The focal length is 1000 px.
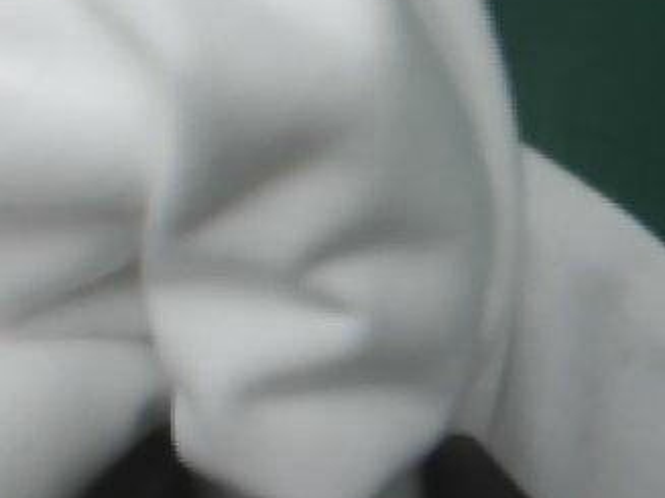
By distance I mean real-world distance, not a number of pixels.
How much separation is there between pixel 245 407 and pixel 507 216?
38 mm

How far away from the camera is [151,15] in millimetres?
106

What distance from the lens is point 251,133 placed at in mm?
105

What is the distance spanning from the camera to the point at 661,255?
0.127m

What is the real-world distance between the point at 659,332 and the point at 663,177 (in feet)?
0.068

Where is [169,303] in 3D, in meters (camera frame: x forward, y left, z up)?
(0.112, 0.018, -0.006)

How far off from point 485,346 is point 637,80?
0.036 meters

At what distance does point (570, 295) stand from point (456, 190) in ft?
0.074

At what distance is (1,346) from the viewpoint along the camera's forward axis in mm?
114

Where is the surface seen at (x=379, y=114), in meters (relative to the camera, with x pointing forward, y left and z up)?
(0.107, -0.005, 0.014)

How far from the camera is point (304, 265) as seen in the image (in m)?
0.111

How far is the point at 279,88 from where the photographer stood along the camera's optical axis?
0.344ft

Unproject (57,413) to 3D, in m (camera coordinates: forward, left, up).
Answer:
(0.111, 0.031, -0.018)

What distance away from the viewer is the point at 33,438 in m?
0.110

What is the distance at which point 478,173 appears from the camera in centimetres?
11.7

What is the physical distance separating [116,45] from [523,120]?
0.155 ft

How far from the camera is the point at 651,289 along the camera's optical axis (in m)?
0.127

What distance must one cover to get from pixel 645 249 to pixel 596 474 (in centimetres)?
2.9
